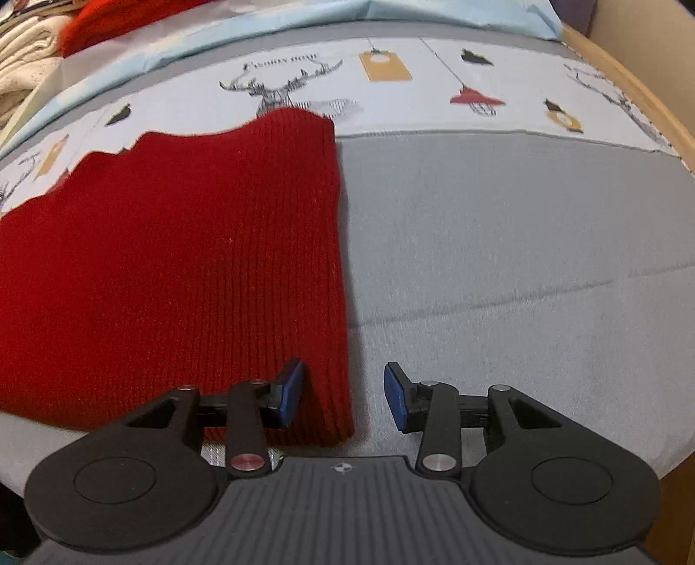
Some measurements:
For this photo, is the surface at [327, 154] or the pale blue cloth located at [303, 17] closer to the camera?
the surface at [327, 154]

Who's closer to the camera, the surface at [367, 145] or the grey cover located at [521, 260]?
the grey cover located at [521, 260]

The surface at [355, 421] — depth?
approximately 17.9 cm

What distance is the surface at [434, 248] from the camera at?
approximately 23.2 cm

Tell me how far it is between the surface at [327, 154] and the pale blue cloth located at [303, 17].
approximately 53.0 cm

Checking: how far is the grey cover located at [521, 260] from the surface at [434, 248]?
approximately 7.1 cm

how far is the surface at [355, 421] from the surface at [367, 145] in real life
approximately 24.4 cm

